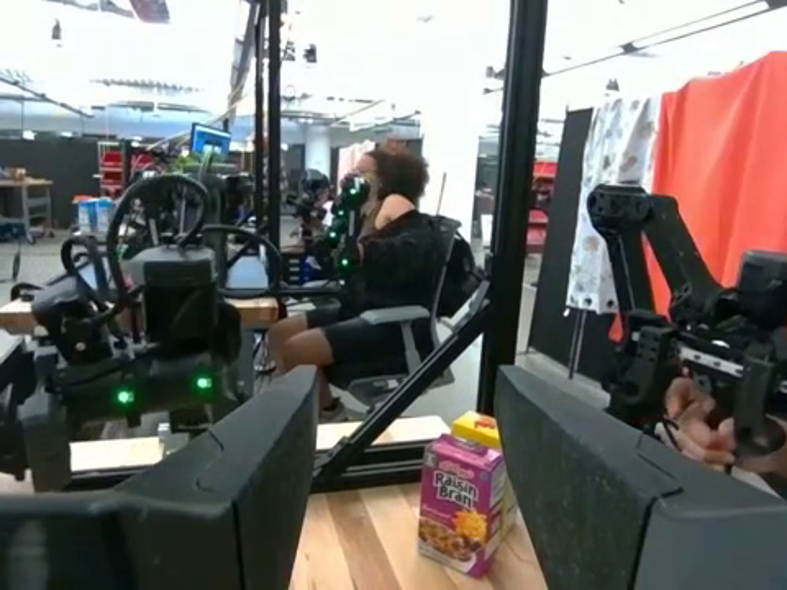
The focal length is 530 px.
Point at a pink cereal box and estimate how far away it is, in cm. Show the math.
Position in the image: (463, 476)
Edges: (420, 503), (503, 507)
Apparent size = √((503 − 420)² + (507 − 503)²) = 83 px
True size ≈ 8.3 cm
Depth = focal length × true size / apparent size = 530 × 8.3 / 83 = 53.0 cm
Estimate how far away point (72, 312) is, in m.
0.368
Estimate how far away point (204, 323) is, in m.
0.416
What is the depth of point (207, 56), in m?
4.914
